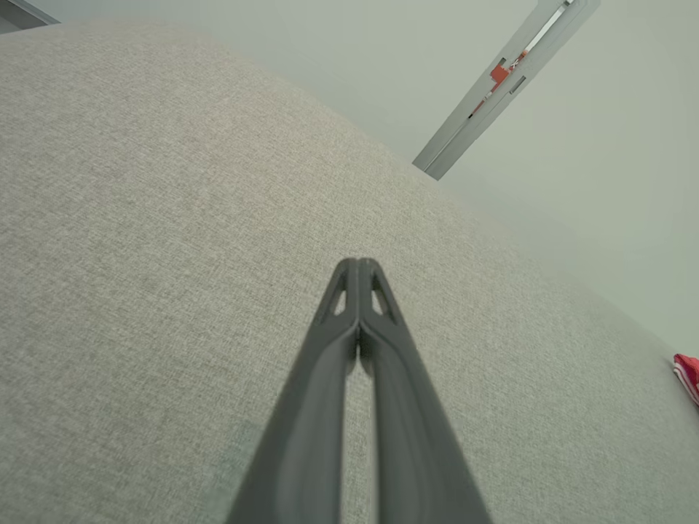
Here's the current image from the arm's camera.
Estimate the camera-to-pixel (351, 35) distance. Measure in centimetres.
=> Pixel (351, 35) sits about 62.9 cm away.
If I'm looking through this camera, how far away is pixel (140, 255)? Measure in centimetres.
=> Maybe 17.8 cm.
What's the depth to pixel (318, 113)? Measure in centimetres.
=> Somewhere near 38.6 cm.
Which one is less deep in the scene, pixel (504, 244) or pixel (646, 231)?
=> The closer one is pixel (504, 244).
